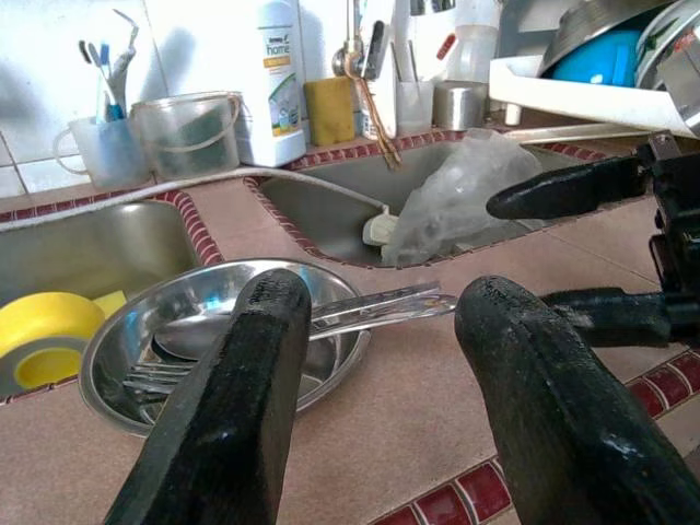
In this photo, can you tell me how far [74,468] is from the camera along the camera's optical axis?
0.607 ft

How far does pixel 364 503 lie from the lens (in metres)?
0.164

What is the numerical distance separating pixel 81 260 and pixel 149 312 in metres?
0.323

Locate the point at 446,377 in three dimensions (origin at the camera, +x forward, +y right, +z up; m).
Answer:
(0.218, 0.047, -0.058)

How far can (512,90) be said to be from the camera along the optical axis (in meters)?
0.636

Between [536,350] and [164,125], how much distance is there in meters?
0.492

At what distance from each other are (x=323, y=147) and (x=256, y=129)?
0.123 m

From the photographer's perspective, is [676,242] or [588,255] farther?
[588,255]

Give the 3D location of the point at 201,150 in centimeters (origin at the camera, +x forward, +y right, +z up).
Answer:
(49.0, -16.7, 12.3)

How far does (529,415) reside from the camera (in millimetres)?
69

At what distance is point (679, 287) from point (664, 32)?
54.5cm

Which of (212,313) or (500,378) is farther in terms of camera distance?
(212,313)

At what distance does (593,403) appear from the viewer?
0.061 m

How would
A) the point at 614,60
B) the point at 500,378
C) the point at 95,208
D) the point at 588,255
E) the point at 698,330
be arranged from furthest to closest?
the point at 614,60, the point at 95,208, the point at 588,255, the point at 698,330, the point at 500,378

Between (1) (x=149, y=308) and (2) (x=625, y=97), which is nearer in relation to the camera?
(1) (x=149, y=308)

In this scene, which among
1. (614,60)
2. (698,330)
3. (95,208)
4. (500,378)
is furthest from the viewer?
(614,60)

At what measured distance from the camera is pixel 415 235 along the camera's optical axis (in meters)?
0.586

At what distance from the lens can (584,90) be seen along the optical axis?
53.4 cm

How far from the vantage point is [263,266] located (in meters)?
0.276

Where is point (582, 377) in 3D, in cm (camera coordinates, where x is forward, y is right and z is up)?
(6.4, 3.4, -1.7)

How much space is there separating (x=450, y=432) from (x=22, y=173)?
1.880 feet

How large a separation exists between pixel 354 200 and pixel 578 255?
363 mm

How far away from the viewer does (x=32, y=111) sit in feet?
1.641
